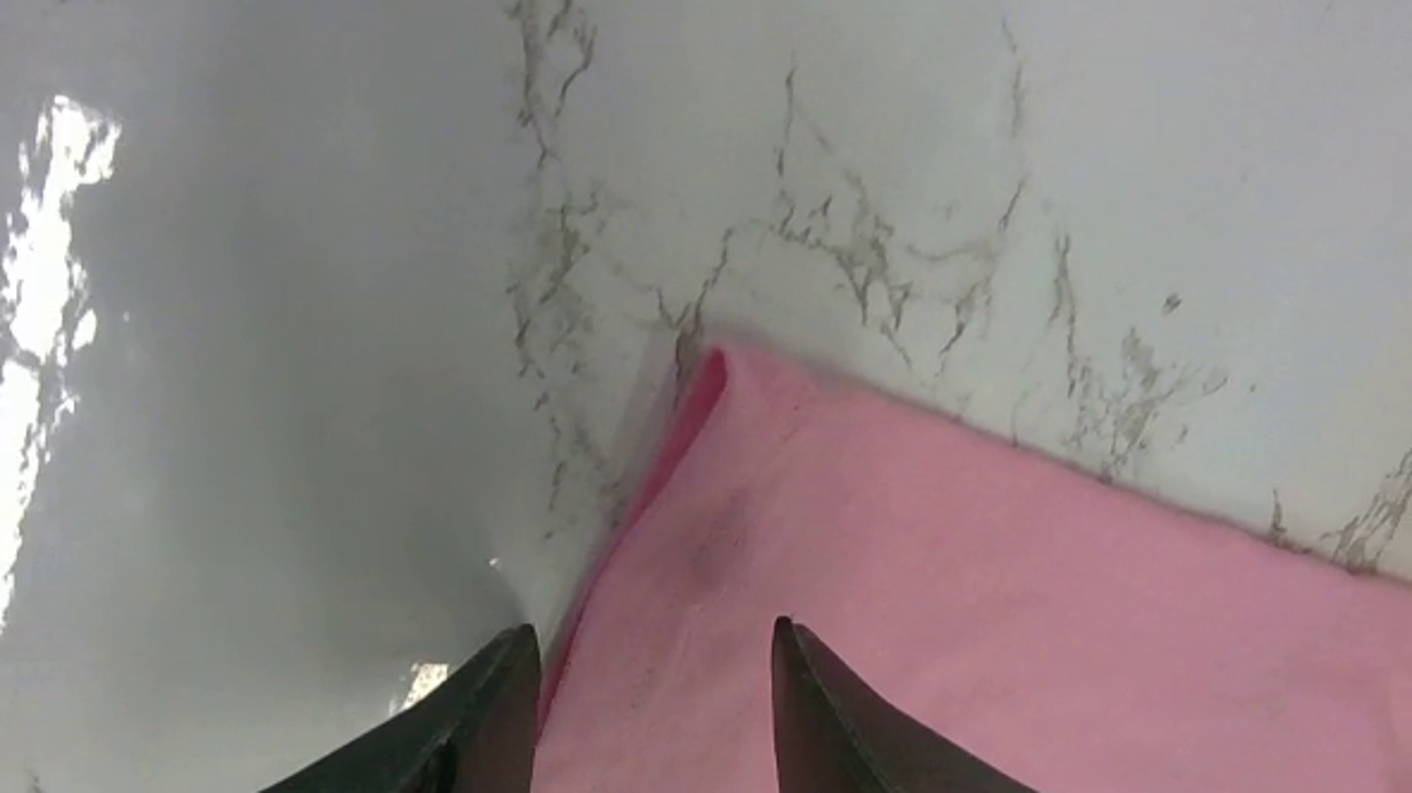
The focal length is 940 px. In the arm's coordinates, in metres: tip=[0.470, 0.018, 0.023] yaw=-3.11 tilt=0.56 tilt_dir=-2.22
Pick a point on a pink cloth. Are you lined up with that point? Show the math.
Pink cloth: pixel (1191, 681)
Going straight down, the gripper lands at: (628, 618)
Offset right in the image ≈ 0.149 m
Offset up in the image ≈ -0.055 m
Image right, in the arm's axes = (cos(yaw), sin(yaw)) = (cos(-3.11), sin(-3.11)) = (-1.000, -0.032)
Image up, in the arm's axes = (-sin(yaw), cos(yaw)) = (0.032, -1.000)
Move = offset right * image right + offset up * image up = 0.149 * (-1.000, -0.032) + (-0.055) * (0.032, -1.000) = (-0.151, 0.050) m
Target = tip + move = (0.470, 0.018) + (-0.151, 0.050) = (0.319, 0.068) m
Distance to move = sqrt((-0.151)^2 + 0.050^2) = 0.159 m
Lined up (within 0.02 m)? 0.159 >= 0.02, so no
